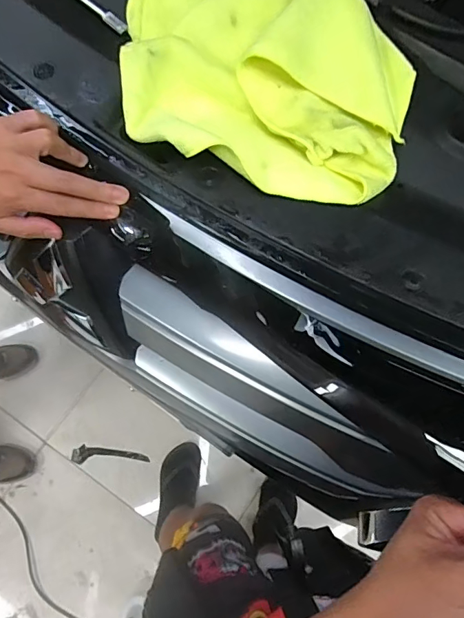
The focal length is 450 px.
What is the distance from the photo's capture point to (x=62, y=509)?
1.279 m

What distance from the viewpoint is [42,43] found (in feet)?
1.503

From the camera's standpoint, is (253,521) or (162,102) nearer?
(162,102)

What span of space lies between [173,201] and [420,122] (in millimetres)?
249

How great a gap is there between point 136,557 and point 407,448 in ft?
3.529

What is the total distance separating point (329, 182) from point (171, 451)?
3.581 feet

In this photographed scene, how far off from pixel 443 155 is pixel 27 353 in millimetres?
1304

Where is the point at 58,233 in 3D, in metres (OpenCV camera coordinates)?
(-0.164, -0.071, 0.427)

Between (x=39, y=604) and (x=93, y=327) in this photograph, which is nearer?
(x=93, y=327)

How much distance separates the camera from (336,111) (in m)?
0.417

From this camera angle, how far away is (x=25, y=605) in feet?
3.982

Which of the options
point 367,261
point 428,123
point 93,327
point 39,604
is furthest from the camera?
point 39,604

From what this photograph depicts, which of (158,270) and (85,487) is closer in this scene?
(158,270)

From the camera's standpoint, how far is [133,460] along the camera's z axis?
51.87 inches

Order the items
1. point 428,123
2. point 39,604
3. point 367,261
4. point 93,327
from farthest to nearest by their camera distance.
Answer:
point 39,604 > point 93,327 > point 428,123 > point 367,261

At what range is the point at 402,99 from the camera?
0.428 m

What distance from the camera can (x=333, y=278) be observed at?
1.285 ft

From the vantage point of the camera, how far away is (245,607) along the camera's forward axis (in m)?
0.487

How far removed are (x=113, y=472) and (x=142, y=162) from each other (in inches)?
43.90

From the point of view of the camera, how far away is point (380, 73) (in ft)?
1.382

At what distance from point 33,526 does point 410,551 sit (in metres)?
1.310

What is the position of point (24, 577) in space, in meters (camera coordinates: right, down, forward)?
(-0.583, 0.754, 1.234)

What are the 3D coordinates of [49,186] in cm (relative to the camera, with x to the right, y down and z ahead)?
(-16.1, -10.8, 40.1)
